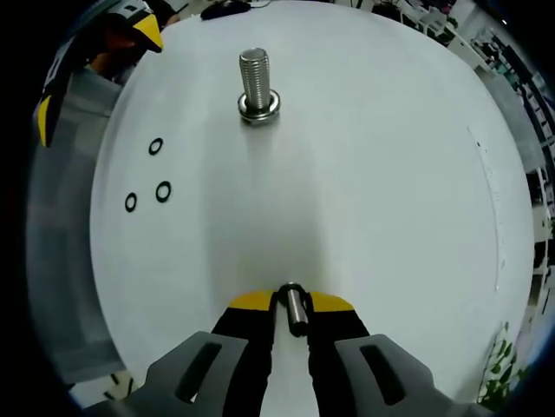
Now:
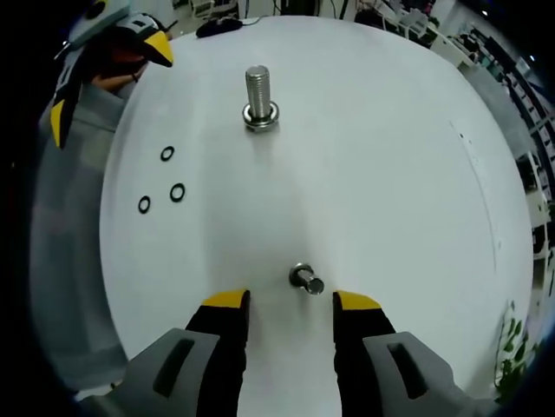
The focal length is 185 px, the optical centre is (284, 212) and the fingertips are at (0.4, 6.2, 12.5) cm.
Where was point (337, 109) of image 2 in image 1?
[349, 102]
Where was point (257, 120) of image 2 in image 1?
[254, 111]
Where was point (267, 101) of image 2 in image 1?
[266, 89]
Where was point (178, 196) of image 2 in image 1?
[164, 195]
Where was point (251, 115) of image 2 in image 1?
[248, 105]
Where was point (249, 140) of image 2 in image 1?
[245, 134]
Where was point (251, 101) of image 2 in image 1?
[247, 89]
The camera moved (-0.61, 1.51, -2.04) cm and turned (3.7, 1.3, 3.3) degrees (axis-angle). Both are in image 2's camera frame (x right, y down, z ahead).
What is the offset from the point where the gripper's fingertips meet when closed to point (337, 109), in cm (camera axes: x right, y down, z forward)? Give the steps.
Same point in image 1: (349, 102)
Lens distortion: too large to triangulate
Depth by eye ≈ 18.3 cm
Right of the camera ≈ 6.2 cm
Down from the camera ≈ -11.8 cm
From the fingertips = (right, down, depth) − fingertips = (6.2, -11.8, 18.3) − (0.4, 6.2, 12.5) = (5.8, -18.0, 5.8) cm
If I closed now, would that point be between the fingertips? no
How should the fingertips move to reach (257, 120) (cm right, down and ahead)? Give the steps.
Same point in image 1: (254, 111)
Lens distortion: noticeable, but triangulation still works here
With the camera's turn undone = (254, 111) rotated by (-3.7, -1.3, -3.3) degrees = (245, 128)
Parallax in x = 245 − 257 = -12 px
Pixels from centre = 245 − 284 = -39 px
Depth = (focal length × move right − pixels from centre × move ahead) / parallax = (185 × (-0.61) − (-39) × (-2.04)) / (-12) = (-112.85 − 79.56) / (-12) = -192.41 / (-12) = 16.0 cm
Right of the camera ≈ -2.6 cm
Down from the camera ≈ -8.8 cm
From the fingertips = (right, down, depth) − fingertips = (-2.6, -8.8, 16.0) − (0.4, 6.2, 12.5) = (-3.0, -15.0, 3.5) cm
If I closed now, would that point be between the fingertips? no
